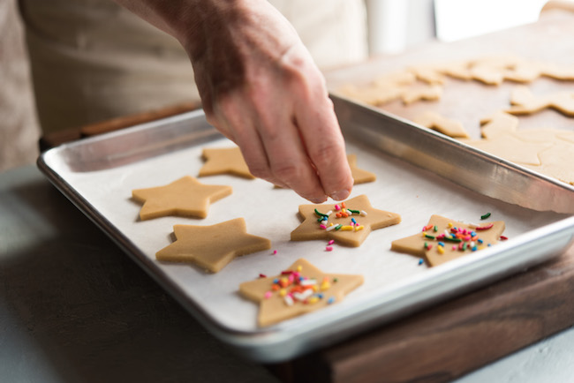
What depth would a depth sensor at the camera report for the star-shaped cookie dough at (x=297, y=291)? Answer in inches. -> 24.3
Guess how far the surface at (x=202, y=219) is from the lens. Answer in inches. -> 29.9
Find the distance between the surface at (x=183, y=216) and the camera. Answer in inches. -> 30.0
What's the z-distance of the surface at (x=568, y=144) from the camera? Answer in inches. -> 32.4
